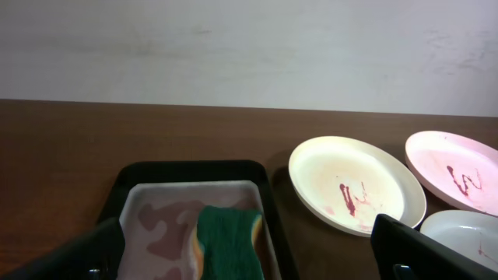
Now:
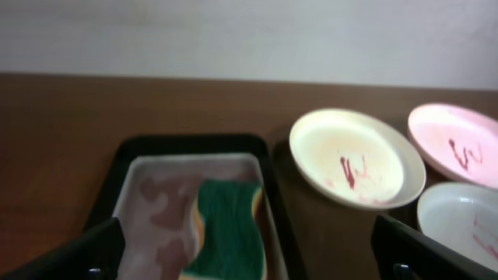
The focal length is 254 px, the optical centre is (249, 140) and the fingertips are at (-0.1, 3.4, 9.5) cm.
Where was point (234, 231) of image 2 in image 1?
[234, 261]
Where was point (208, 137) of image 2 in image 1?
[207, 163]
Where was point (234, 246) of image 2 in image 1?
[234, 276]
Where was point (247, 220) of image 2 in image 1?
[246, 249]
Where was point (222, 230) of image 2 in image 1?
[222, 260]
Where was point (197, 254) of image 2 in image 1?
out of view
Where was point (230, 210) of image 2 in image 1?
[230, 238]
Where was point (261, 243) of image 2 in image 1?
[260, 272]
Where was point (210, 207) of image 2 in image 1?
[209, 235]
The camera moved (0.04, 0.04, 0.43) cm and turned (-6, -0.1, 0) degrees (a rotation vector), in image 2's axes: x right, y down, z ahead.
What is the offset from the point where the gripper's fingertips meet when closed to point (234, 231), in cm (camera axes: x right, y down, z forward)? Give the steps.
Same point in image 1: (234, 261)
Lens distortion: small
Without the rotation = (234, 261) rotated by (6, 0.1, 0) degrees = (235, 230)
Parallax in x = 235 - 234 = 1 px, too small to triangulate
Depth by eye ≈ 23.7 cm
Right of the camera = (x - centre x) * depth / focal length = (234 - 249) * 23.7 / 254 = -1.4 cm
Down from the camera = (y - centre y) * depth / focal length = (231 - 140) * 23.7 / 254 = 8.5 cm
Offset = (right, down, depth) - fingertips = (-1.4, 8.5, 23.7) - (-0.1, 3.4, 9.5) = (-1.3, 5.1, 14.2) cm
Between the fingers? no
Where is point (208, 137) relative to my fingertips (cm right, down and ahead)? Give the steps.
Same point in image 1: (207, 163)
Lens distortion: small
Without the rotation = (207, 163) rotated by (6, 0.1, 0) degrees = (208, 136)
Parallax in y = 136 - 137 = -1 px, too small to triangulate
Depth by eye ≈ 35.2 cm
Right of the camera = (x - centre x) * depth / focal length = (208 - 249) * 35.2 / 254 = -5.7 cm
Down from the camera = (y - centre y) * depth / focal length = (137 - 140) * 35.2 / 254 = -0.4 cm
Offset = (right, down, depth) - fingertips = (-5.7, -0.4, 35.2) - (-0.1, 3.4, 9.5) = (-5.6, -3.8, 25.7) cm
Between the fingers? no
